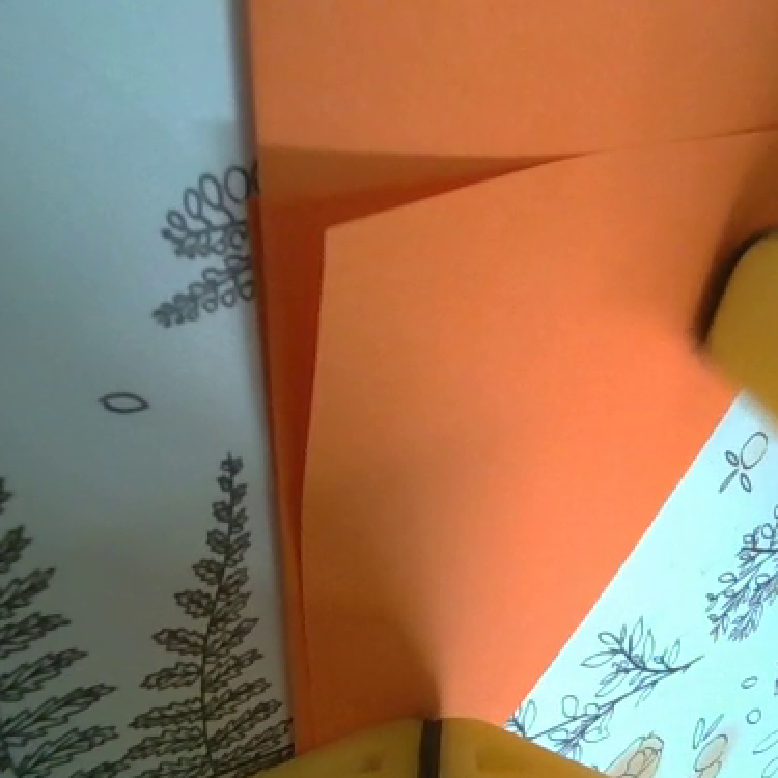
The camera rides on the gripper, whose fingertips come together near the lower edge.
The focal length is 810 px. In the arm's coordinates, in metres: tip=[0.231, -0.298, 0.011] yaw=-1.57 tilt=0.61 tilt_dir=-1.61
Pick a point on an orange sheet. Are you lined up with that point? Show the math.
Orange sheet: pixel (519, 158)
Going straight down, the gripper lands at: (418, 750)
Gap right in the image ≈ 0.010 m
Gap up in the image ≈ 0.064 m
Image right, in the arm's axes = (cos(yaw), sin(yaw)) = (cos(-1.57), sin(-1.57)) = (0.001, -1.000)
Image up, in the arm's axes = (-sin(yaw), cos(yaw)) = (1.000, 0.001)
Move = gap right × image right + gap up × image up = 0.010 × (0.001, -1.000) + 0.064 × (1.000, 0.001) = (0.064, -0.010) m
New position = tip + move = (0.231, -0.298) + (0.064, -0.010) = (0.295, -0.308) m
Length of the move = √(0.064² + (-0.010)²) = 0.065 m
Lined up (within 0.02 m)? 0.065 ≥ 0.02, so no
